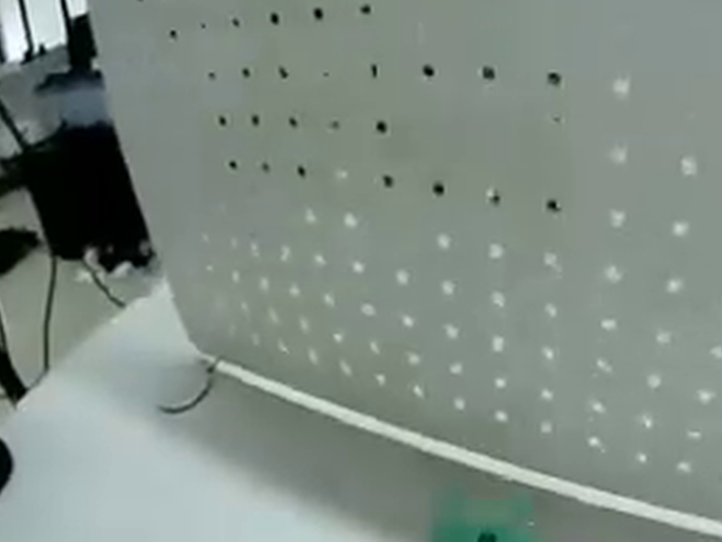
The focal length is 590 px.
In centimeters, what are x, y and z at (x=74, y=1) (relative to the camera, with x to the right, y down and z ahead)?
(-269.3, -243.4, 455.3)

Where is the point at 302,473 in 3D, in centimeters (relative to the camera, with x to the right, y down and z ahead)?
(-4.1, 12.7, 36.3)

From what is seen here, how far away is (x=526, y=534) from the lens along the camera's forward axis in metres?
0.117

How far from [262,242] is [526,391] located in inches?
6.72

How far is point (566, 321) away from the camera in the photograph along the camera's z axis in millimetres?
251

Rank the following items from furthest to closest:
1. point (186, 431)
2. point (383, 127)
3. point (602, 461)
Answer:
point (186, 431) > point (602, 461) > point (383, 127)

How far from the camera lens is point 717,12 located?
0.151 meters

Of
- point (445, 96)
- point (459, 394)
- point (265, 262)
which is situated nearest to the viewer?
point (445, 96)

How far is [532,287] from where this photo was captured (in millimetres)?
253

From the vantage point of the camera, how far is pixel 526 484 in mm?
321

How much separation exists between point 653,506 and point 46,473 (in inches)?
16.79

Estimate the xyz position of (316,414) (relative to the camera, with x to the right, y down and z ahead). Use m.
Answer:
(-0.033, 0.098, 0.404)

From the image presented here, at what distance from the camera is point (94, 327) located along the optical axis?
6.937ft

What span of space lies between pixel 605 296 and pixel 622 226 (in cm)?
3.5

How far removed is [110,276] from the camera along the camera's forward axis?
7.701ft

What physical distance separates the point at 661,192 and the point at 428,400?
0.617ft

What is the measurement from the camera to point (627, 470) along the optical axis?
276 millimetres

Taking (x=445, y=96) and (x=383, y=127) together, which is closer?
(x=445, y=96)

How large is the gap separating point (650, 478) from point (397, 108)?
22.5 centimetres

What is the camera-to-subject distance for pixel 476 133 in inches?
9.01

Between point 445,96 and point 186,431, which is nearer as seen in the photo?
point 445,96

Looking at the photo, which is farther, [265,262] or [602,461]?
[265,262]

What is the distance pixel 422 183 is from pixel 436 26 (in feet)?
0.233
